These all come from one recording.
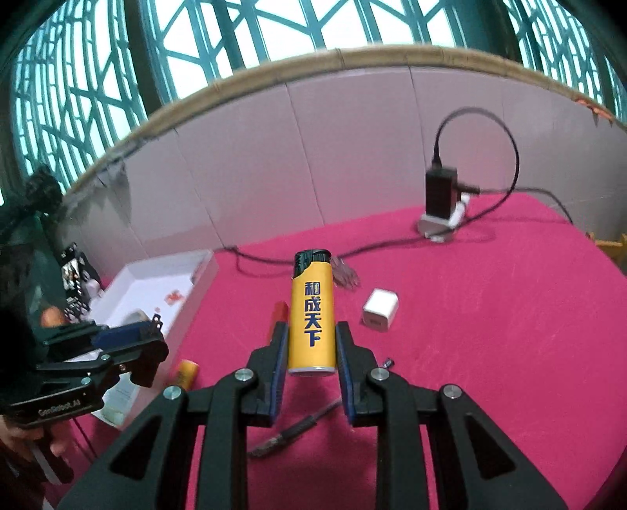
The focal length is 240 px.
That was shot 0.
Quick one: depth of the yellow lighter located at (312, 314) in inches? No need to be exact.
5 inches, roughly.

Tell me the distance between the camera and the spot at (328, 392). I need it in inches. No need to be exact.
7 inches or so.

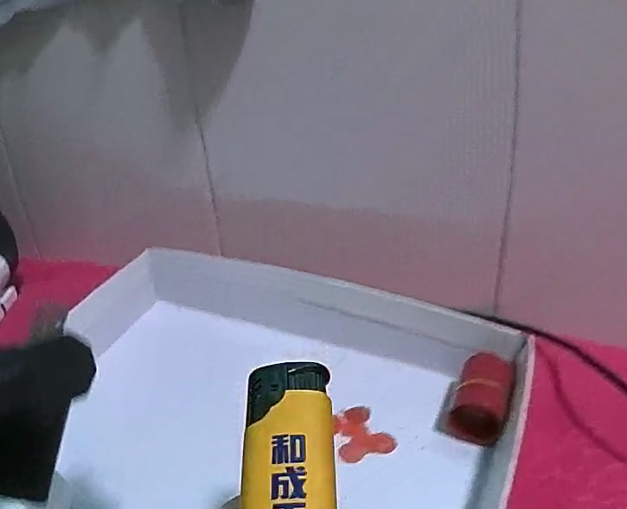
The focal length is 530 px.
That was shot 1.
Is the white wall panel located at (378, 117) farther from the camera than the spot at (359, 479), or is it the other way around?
That's the white wall panel located at (378, 117).

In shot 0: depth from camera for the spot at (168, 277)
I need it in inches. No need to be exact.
Looks like 16 inches.

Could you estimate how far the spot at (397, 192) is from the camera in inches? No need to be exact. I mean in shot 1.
Maybe 13 inches.

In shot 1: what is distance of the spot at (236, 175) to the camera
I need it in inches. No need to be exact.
It's roughly 14 inches from the lens.

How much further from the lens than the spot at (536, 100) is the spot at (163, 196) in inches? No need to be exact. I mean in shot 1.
That's about 4 inches.

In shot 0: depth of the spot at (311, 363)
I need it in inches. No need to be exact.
It's 4 inches away.

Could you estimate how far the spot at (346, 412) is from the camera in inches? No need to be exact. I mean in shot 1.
Roughly 11 inches from the viewpoint.

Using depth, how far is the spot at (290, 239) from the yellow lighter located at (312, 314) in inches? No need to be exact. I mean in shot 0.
~12 inches

